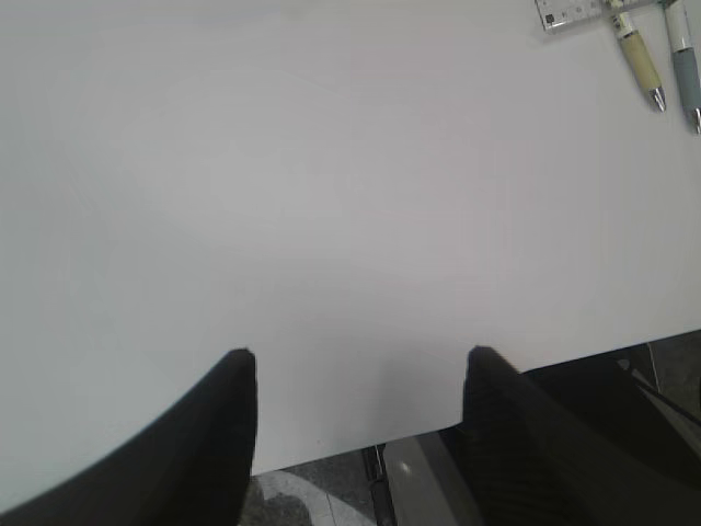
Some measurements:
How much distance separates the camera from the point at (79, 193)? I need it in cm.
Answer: Approximately 34.3 centimetres
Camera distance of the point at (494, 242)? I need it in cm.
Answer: Approximately 35.6 centimetres
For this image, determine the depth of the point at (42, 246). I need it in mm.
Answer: Approximately 342 millimetres
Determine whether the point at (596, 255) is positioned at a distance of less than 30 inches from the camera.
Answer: Yes
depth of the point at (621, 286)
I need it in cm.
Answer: Approximately 36.1 centimetres
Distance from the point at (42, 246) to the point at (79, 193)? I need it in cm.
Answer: Approximately 4.0 centimetres
